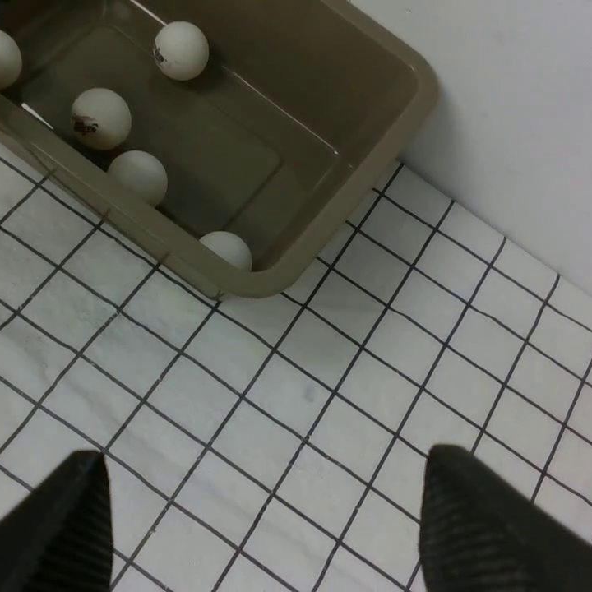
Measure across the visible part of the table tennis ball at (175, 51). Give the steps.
Actual size ≈ 4.0 cm
Endpoints: (154, 51), (209, 51)
Apparent size = 209 − 154 = 55 px
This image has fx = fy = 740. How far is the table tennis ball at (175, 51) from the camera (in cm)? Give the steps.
Distance = focal length × actual size / apparent size = 740 × 4.0 / 55 = 53.8 cm
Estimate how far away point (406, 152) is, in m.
0.581
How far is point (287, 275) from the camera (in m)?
0.414
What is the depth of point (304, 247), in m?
0.423
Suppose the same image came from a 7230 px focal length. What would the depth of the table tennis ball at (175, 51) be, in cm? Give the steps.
Distance = focal length × actual size / apparent size = 7230 × 4.0 / 55 = 525.8 cm
